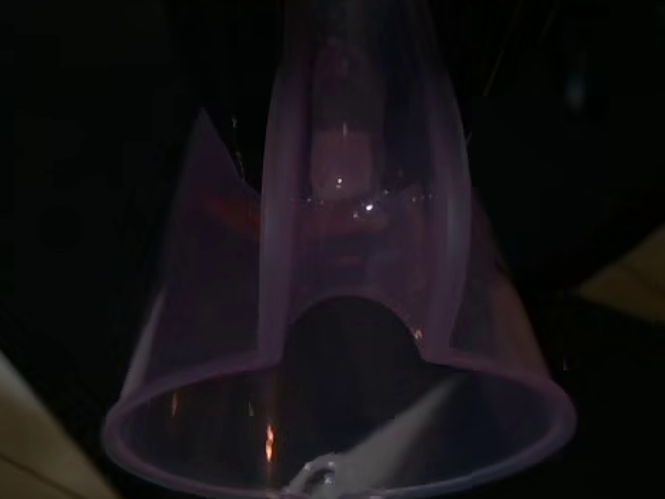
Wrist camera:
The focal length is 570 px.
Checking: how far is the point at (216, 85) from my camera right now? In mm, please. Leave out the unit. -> 68
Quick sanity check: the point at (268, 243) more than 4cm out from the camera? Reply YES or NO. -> YES
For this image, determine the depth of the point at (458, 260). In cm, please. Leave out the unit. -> 7.4
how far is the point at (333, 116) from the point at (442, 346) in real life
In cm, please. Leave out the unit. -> 3.4
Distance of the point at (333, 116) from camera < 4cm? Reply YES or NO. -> NO
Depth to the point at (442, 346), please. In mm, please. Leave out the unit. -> 79
